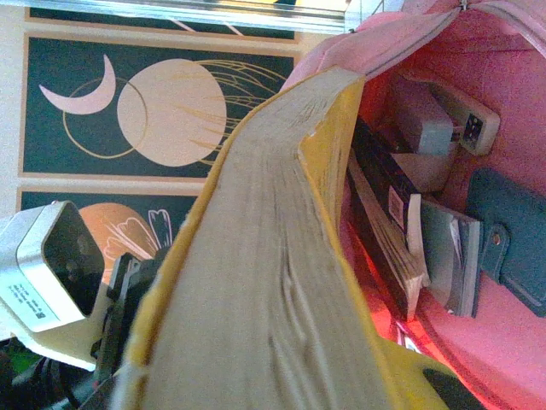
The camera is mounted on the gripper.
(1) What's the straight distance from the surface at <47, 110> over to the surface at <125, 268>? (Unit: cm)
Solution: 72.9
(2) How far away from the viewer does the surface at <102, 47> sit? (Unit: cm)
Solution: 77.6
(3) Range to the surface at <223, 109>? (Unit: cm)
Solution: 81.2
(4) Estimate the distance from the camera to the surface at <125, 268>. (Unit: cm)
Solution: 21.9
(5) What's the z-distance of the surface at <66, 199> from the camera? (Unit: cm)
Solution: 76.0
